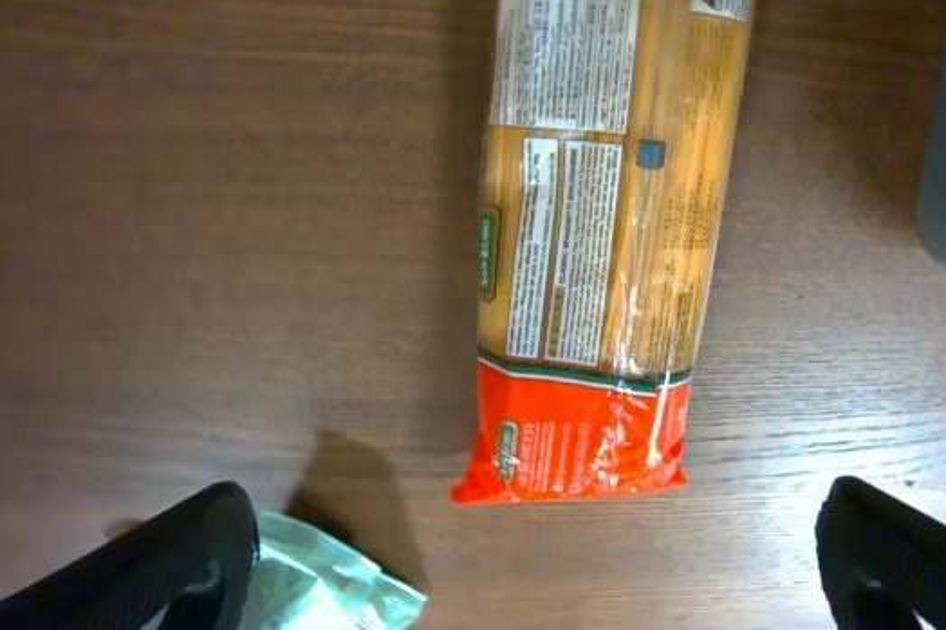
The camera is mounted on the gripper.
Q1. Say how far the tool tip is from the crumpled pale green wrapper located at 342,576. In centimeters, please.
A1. 17.0cm

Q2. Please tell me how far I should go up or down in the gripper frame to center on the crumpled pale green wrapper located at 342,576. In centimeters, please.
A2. 12.2cm down

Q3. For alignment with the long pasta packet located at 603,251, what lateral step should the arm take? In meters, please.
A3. 0.018m to the right

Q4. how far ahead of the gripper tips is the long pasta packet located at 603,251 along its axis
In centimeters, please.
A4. 11.0cm

